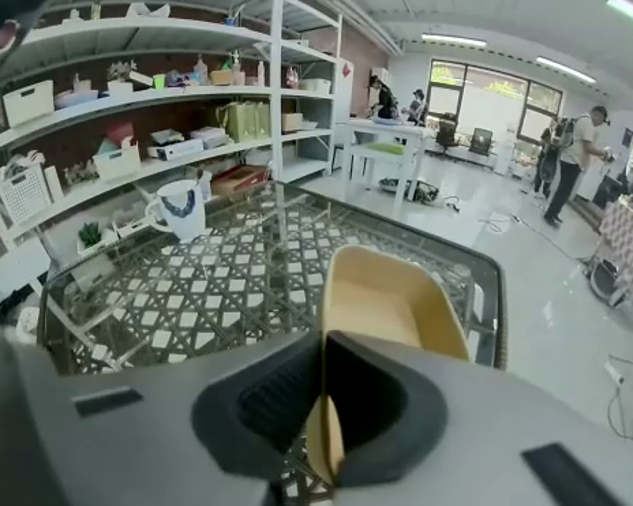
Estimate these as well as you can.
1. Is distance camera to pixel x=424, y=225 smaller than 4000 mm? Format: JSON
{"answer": true}
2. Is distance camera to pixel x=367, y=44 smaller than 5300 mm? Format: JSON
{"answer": true}
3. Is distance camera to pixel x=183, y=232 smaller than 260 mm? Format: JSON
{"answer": false}
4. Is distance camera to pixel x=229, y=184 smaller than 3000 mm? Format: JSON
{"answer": true}
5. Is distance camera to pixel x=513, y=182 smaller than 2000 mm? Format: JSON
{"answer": false}
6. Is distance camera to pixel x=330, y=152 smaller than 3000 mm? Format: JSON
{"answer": true}
